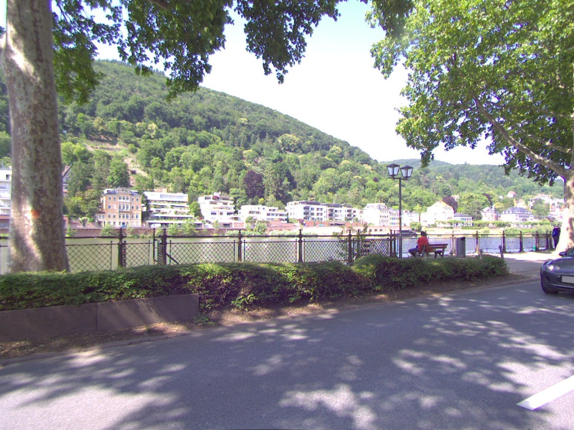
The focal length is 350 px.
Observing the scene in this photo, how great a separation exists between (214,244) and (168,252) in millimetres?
1353

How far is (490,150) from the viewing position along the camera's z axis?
107 feet

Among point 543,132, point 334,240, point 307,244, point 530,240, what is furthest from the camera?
point 543,132

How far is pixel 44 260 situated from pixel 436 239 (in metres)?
18.4

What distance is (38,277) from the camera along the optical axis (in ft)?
14.8

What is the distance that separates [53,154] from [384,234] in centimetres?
1194

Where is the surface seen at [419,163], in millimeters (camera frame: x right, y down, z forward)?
(9497, -3511, 25875)

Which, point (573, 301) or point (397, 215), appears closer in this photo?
point (573, 301)

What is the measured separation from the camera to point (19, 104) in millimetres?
5612

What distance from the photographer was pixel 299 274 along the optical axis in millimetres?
6677

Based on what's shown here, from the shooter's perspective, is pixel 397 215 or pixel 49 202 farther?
pixel 397 215

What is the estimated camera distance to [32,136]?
18.4 feet

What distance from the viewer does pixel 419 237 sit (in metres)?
15.6

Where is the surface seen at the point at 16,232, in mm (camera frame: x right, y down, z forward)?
(-4478, 274, 5632)

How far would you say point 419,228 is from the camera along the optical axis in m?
15.8

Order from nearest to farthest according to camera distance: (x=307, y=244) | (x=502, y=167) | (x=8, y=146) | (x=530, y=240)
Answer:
(x=8, y=146) → (x=307, y=244) → (x=530, y=240) → (x=502, y=167)

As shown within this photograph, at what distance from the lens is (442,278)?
939 cm

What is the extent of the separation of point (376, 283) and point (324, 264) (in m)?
1.51

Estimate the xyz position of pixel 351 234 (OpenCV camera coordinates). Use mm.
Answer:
(2814, 833, 15548)

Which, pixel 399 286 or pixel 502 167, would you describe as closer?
pixel 399 286

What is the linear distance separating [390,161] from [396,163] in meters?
0.27

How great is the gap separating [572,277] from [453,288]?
8.30 ft

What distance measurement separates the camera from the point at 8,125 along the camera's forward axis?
562 cm
